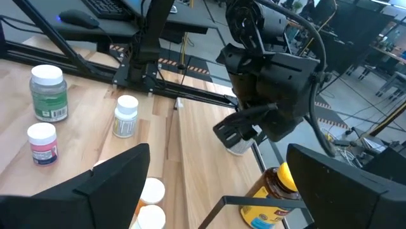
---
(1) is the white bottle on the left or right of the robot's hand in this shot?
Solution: Left.
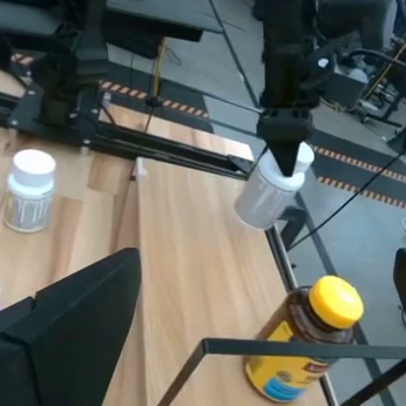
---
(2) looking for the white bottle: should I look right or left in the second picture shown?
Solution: Right.
